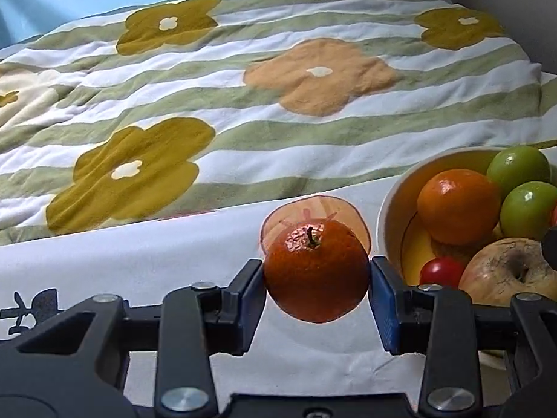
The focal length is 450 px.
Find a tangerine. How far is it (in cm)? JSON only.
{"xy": [317, 265], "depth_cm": 13.6}
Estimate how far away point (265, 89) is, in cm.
83.1
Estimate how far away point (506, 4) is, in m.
1.162
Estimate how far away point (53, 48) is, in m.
1.018
